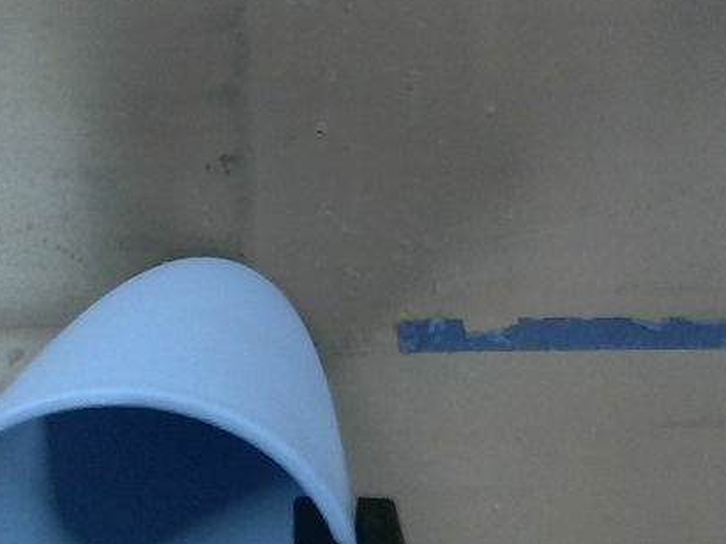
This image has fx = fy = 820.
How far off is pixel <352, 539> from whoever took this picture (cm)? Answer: 13.9 centimetres.
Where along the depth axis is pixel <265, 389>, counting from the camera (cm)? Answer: 15.2 centimetres.
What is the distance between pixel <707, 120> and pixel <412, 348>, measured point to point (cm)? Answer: 10.2 centimetres.
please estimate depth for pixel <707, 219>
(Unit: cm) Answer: 23.7 centimetres.
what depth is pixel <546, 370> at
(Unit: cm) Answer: 24.7 centimetres.
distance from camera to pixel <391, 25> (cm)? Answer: 21.5 centimetres.
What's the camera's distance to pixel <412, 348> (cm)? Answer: 24.3 centimetres.
